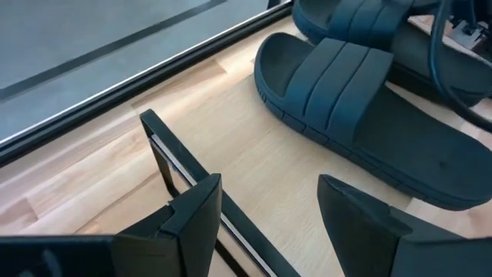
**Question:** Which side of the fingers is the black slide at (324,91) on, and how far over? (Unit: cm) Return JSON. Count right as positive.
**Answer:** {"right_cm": 5.2}

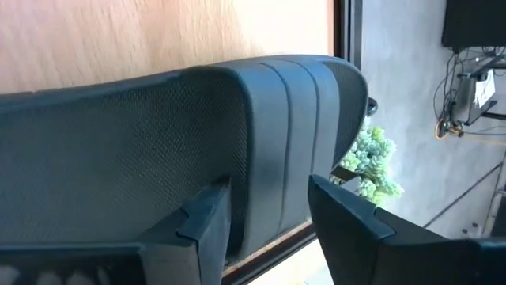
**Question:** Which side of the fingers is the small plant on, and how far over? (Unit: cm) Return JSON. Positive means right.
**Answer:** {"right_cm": 12.1}

